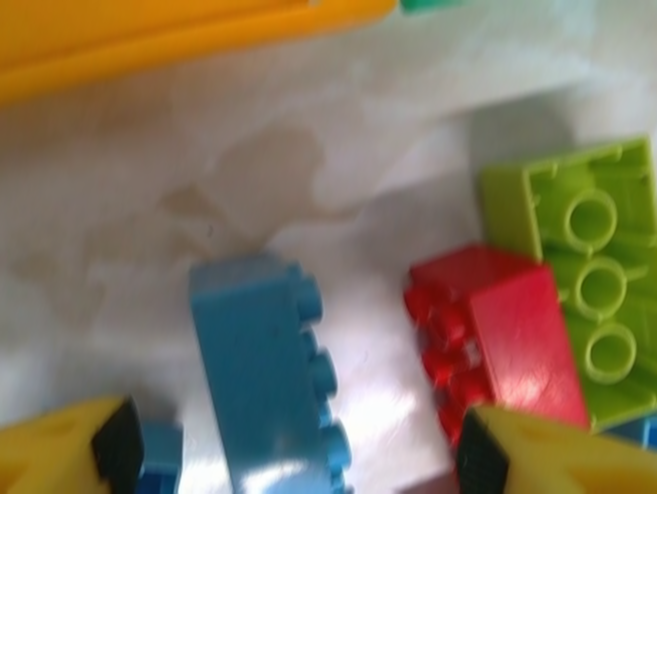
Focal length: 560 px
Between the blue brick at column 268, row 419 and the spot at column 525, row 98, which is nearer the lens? the blue brick at column 268, row 419
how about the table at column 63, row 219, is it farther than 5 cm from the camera yes
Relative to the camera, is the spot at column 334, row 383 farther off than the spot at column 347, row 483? no
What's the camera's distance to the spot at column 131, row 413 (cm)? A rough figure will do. 9 cm
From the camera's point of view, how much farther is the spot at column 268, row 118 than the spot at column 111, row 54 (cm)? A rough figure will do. 4 cm
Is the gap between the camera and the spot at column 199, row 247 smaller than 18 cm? yes
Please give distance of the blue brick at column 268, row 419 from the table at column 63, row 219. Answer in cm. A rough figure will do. 6 cm
